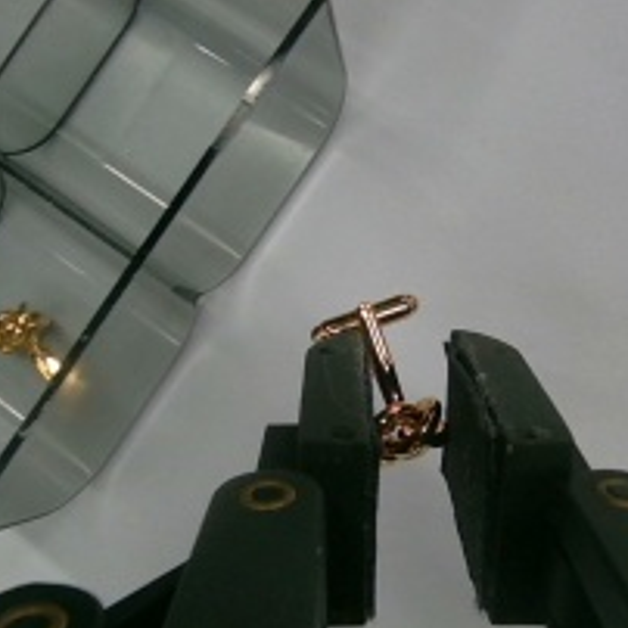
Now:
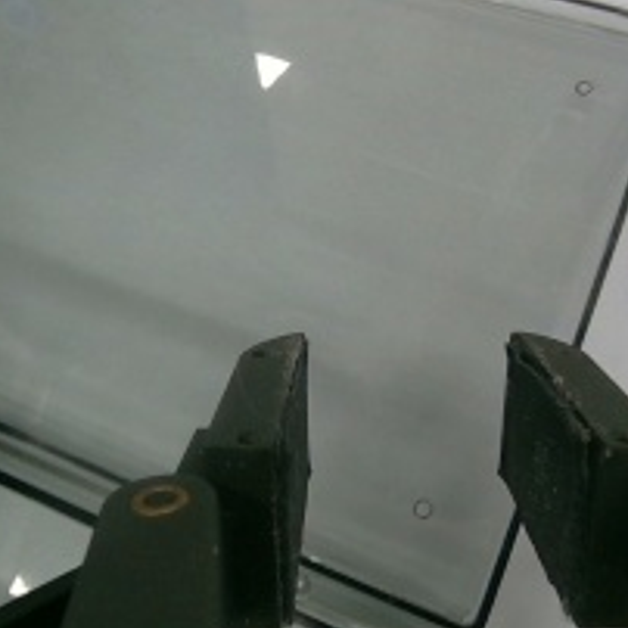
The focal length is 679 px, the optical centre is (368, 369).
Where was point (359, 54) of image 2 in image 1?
out of view
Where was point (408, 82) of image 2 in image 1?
out of view
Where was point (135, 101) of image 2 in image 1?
out of view
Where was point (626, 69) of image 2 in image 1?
out of view
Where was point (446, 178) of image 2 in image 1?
out of view
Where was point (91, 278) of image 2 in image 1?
out of view
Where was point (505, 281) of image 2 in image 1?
out of view
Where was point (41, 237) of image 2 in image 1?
out of view
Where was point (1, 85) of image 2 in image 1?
out of view
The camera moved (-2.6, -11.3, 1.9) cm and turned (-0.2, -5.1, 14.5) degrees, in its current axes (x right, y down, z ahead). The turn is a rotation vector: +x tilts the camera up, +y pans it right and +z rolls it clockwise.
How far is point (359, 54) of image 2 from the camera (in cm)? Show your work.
In image 1: out of view, so can't triangulate
Depth ≈ 15.2 cm
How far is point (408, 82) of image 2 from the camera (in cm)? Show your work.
In image 1: out of view, so can't triangulate
Depth ≈ 15.0 cm
